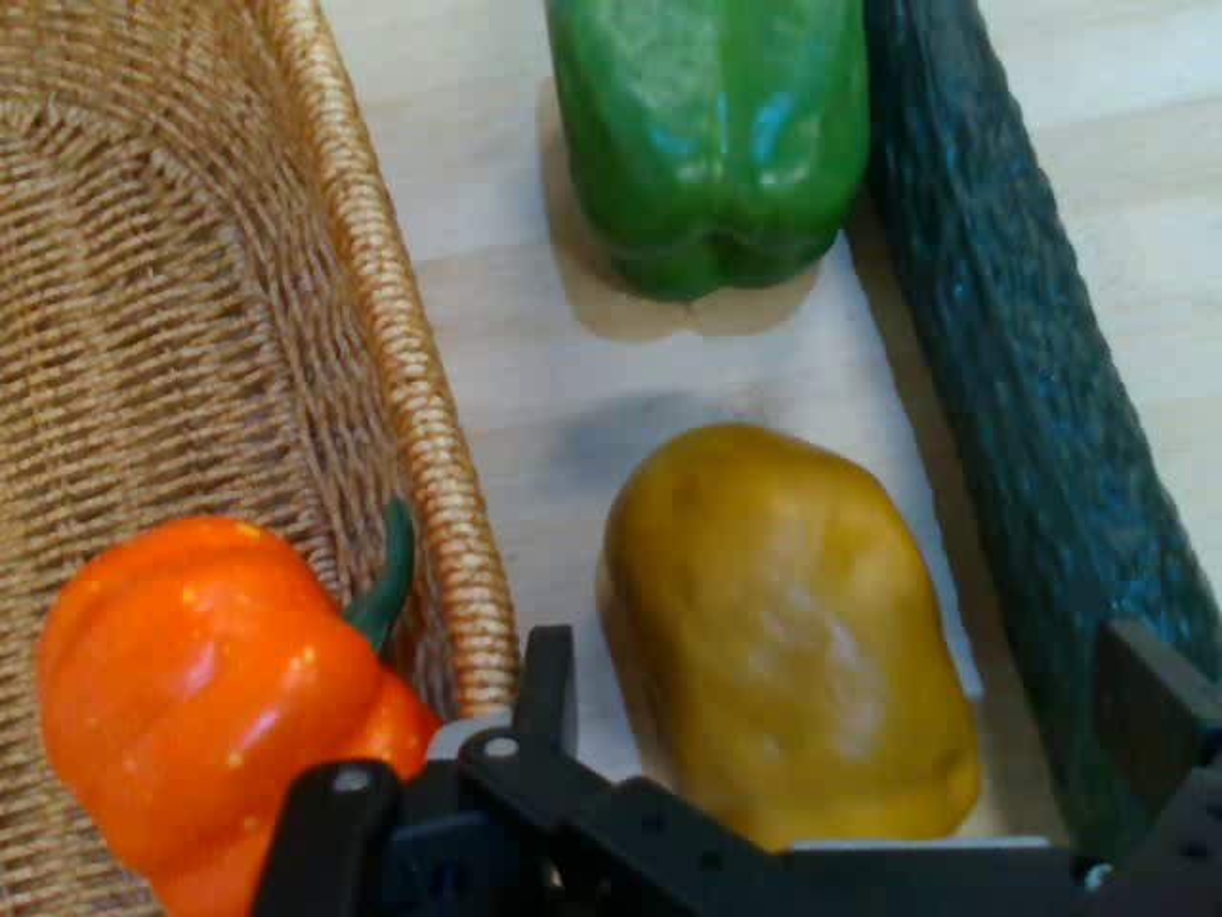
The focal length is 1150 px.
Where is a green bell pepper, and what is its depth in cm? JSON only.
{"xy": [707, 134], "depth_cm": 23.1}
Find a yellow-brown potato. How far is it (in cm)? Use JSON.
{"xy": [785, 650], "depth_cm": 20.1}
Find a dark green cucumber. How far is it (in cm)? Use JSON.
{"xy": [1033, 383], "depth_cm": 22.6}
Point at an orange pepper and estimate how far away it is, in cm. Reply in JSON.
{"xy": [210, 709], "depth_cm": 17.9}
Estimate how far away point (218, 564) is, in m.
0.19
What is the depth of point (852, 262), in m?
0.28
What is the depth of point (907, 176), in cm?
25.1
